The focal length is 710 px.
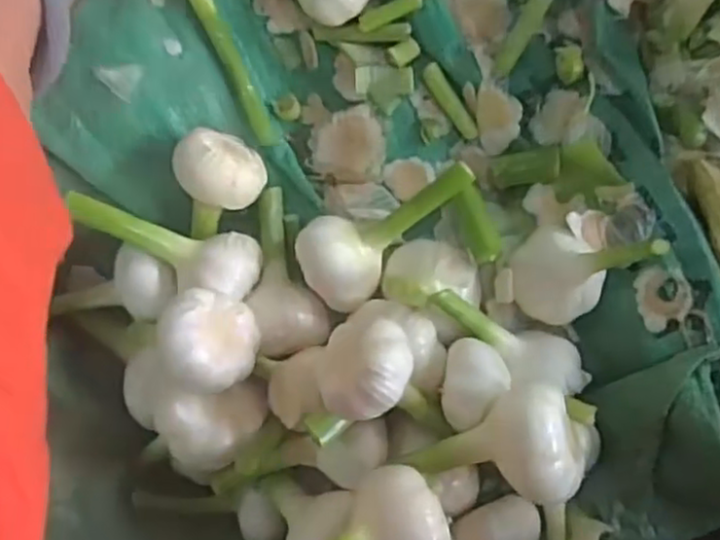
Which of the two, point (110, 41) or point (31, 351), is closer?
point (31, 351)

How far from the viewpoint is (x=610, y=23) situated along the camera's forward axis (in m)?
0.40

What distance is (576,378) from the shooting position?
1.285ft

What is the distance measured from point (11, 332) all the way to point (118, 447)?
0.26 meters

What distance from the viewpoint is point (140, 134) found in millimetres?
420

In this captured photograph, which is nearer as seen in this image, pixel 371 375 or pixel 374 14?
pixel 371 375

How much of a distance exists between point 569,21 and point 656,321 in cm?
18.0

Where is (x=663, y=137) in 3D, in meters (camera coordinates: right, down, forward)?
(0.168, -0.074, 0.388)

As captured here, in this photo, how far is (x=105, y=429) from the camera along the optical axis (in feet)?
1.45

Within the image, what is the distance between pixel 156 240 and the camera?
1.335 feet

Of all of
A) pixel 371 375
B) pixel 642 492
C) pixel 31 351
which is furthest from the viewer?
pixel 642 492

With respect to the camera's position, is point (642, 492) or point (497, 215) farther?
point (497, 215)

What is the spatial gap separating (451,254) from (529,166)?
72mm

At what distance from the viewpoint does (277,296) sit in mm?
414

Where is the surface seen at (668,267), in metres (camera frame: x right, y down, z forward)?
(0.171, -0.002, 0.389)

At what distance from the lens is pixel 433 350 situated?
384 mm

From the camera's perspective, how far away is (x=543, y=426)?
0.33 metres

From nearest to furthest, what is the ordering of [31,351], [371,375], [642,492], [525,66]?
[31,351] < [371,375] < [642,492] < [525,66]

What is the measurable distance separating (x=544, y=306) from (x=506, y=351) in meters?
0.03

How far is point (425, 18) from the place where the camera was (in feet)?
1.37

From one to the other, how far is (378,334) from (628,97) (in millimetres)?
198

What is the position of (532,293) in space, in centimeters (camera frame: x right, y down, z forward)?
(9.7, 1.3, 39.8)

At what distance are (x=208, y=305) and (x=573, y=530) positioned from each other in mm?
227
